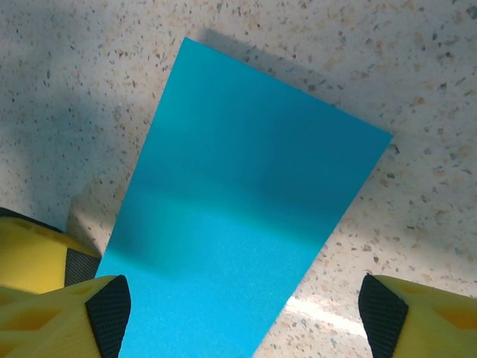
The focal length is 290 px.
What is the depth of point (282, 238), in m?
0.129
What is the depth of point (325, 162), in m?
0.119
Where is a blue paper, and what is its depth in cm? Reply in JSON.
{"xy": [252, 168], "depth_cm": 13.0}
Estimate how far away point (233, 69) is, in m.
0.128
